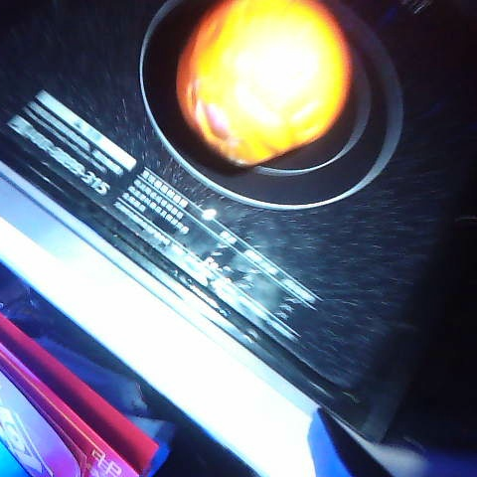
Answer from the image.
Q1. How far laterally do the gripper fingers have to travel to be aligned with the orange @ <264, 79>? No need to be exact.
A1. Right 4 centimeters.

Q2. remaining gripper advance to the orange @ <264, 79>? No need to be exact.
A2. 13 centimeters.

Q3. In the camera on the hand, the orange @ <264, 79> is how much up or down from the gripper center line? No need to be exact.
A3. Up 4 centimeters.

